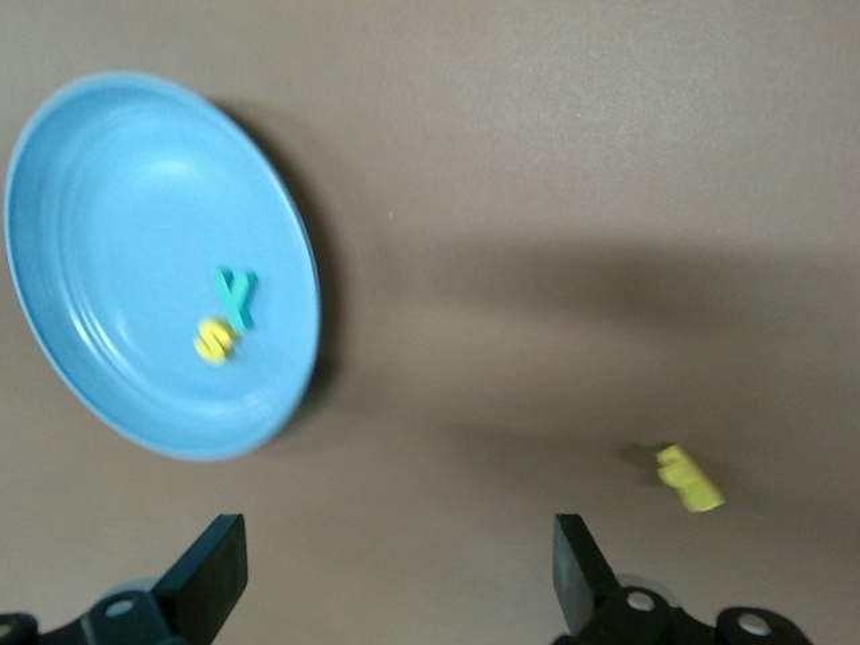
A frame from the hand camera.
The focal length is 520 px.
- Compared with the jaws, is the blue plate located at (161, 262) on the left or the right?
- Left, as far as I can tell.
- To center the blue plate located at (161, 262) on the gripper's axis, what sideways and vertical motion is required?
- You'd move 14.0 centimeters to the left and 8.7 centimeters up.
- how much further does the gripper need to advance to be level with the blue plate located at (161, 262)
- 12.9 centimeters from the fingertips.
